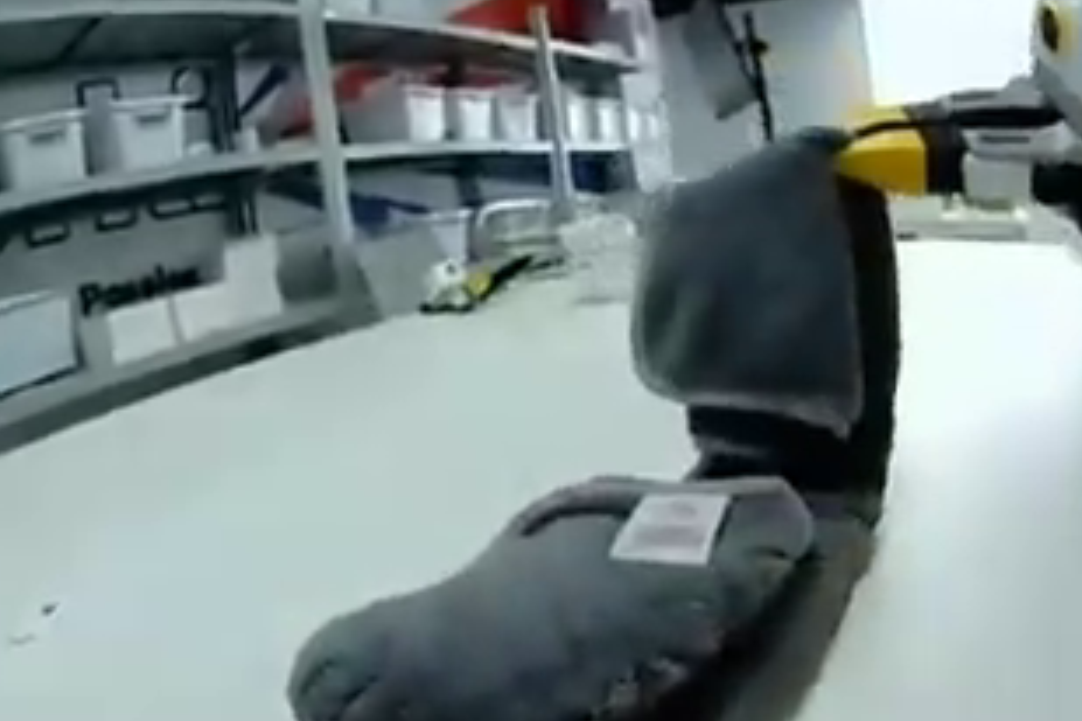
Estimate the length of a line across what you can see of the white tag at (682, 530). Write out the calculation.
Physical size ≈ 3.1 cm
Endpoints: (621, 530), (719, 530)
Size in pixels = 719 − 621 = 98 px
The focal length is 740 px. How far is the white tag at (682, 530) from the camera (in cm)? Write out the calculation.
Distance from the camera = focal length × physical size ÷ size in pixels = 740 × 3.1 ÷ 98 = 23.4 cm
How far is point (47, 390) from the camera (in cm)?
181.6
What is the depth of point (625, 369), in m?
0.690
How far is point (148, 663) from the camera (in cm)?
28.9
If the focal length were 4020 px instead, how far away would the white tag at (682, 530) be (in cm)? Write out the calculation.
Distance from the camera = focal length × physical size ÷ size in pixels = 4020 × 3.1 ÷ 98 = 127.2 cm
